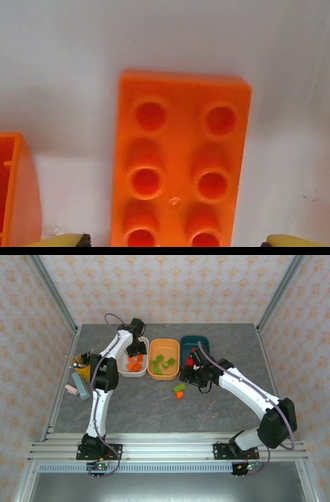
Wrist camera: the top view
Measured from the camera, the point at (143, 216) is 104 millimetres away.
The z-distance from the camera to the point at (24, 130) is 105 millimetres.
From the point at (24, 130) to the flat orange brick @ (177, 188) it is 41 millimetres.
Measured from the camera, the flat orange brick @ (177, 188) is 103 millimetres away.
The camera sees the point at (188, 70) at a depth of 103 millimetres.
